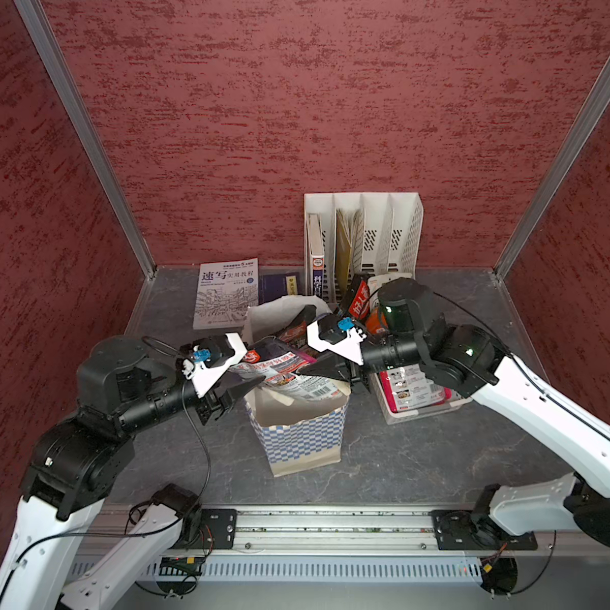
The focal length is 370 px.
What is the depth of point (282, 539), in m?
0.75
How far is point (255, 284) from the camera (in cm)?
116.8
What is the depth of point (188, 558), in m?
0.73
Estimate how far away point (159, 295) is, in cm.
116.6
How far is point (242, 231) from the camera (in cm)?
116.1
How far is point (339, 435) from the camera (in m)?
0.72
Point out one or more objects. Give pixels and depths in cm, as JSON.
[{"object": "brown folders in organizer", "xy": [348, 238], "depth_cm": 98.6}, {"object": "aluminium base rail", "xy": [263, 532], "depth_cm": 76.5}]
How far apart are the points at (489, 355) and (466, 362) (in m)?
0.04
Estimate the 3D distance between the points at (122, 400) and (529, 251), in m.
1.17
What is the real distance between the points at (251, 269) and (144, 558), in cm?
81.9
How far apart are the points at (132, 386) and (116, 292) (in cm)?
77.3
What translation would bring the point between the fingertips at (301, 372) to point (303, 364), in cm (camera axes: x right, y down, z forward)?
0.4, -1.6, -1.6
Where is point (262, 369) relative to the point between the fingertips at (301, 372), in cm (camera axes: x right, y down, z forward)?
-5.9, -0.9, -2.3
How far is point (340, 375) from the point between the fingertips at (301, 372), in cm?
6.8
